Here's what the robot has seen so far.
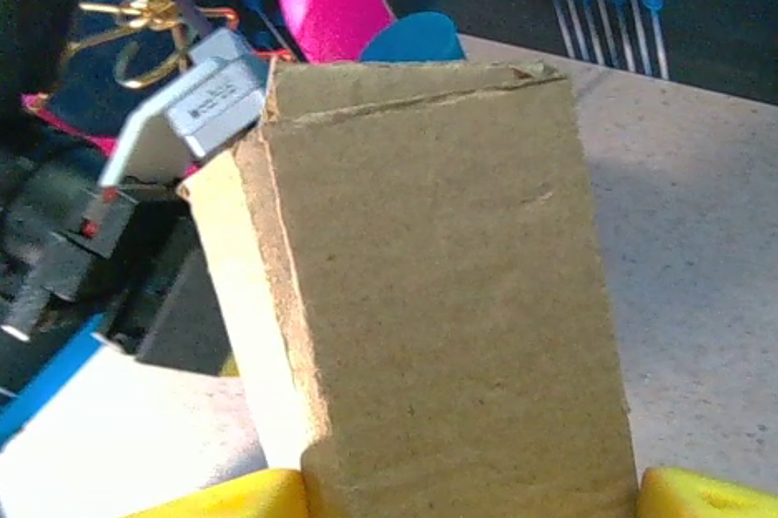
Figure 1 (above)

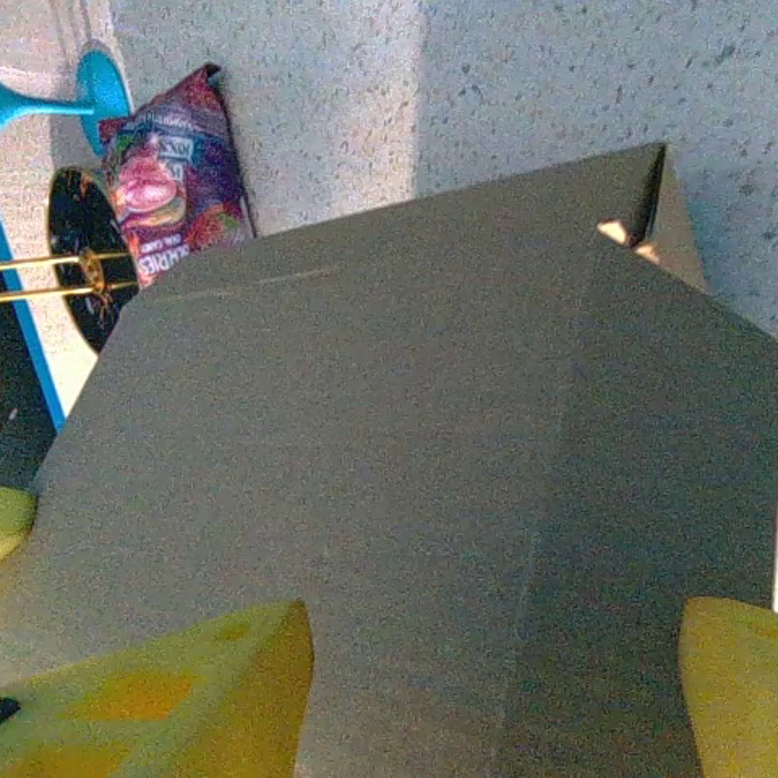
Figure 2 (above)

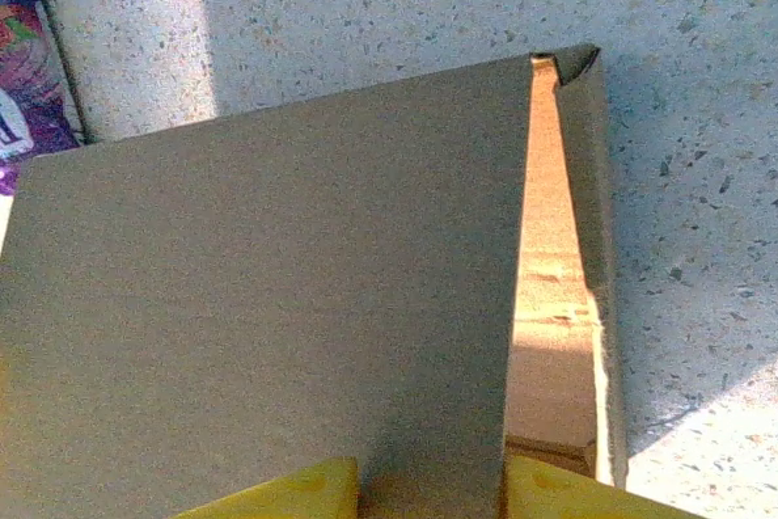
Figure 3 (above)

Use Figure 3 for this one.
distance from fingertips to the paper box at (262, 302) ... 6 cm
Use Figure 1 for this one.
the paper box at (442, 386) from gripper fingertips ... 2 cm
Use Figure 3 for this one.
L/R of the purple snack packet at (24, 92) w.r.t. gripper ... Left
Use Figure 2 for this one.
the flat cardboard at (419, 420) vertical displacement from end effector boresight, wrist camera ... Up: 1 cm
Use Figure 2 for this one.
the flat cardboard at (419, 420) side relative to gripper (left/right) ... Left
